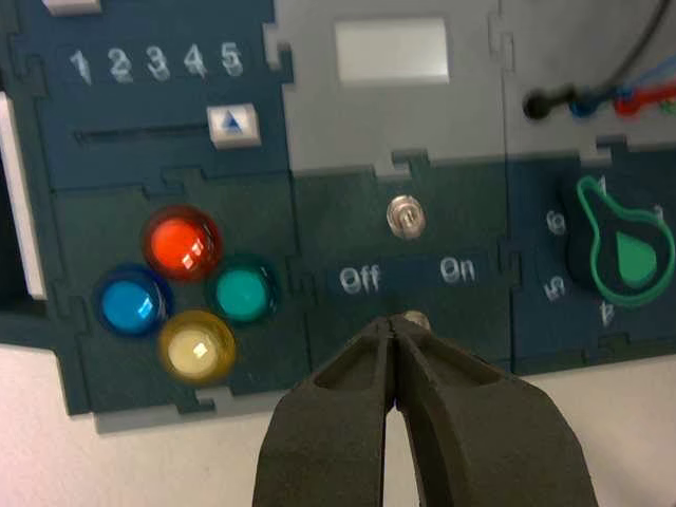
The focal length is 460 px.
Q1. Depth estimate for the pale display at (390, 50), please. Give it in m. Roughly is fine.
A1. 0.20 metres

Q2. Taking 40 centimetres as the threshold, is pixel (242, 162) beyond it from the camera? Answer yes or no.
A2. no

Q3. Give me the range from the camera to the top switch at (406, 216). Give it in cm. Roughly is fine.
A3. 21 centimetres

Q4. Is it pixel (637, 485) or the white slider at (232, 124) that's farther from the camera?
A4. pixel (637, 485)

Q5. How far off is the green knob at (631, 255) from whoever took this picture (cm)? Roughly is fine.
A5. 20 centimetres

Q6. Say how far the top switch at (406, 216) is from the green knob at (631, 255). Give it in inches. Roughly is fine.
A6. 4 inches

